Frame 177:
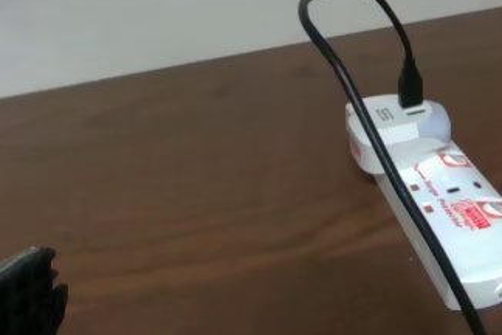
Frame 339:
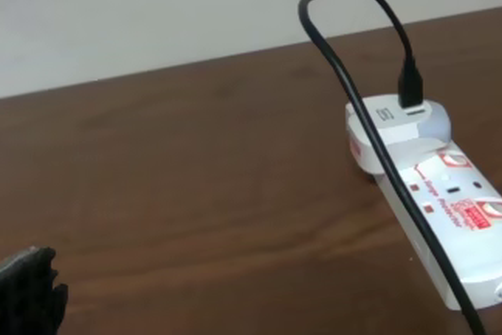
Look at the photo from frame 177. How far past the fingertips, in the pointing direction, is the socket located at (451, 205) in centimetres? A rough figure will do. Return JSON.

{"value_cm": 19}

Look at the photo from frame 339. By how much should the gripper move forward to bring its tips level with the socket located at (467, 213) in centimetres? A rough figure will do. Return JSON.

{"value_cm": 18}

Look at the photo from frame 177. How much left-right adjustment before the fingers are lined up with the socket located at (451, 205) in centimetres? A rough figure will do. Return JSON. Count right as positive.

{"right_cm": 10}

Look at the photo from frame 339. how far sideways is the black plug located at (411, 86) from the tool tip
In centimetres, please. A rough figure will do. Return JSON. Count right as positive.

{"right_cm": 8}

